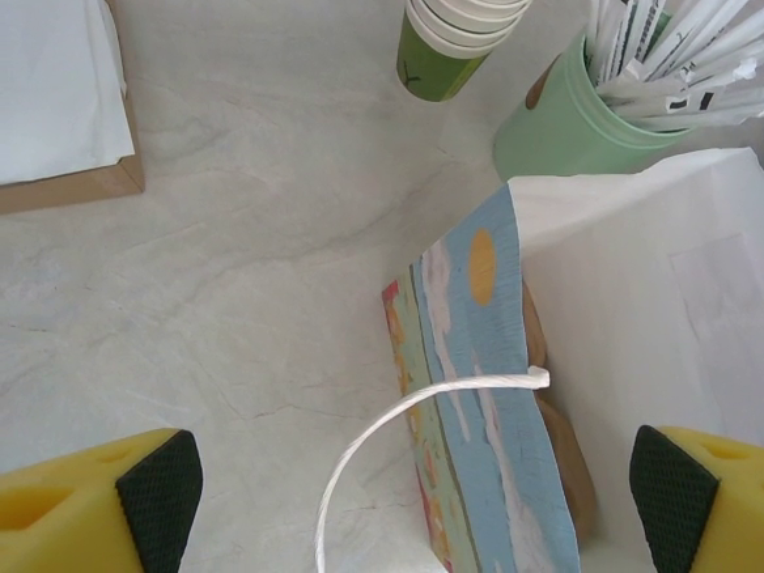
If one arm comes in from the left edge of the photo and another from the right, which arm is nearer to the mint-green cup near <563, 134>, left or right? right
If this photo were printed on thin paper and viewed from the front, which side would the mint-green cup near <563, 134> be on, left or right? right
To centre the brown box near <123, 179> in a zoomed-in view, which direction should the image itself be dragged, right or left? right
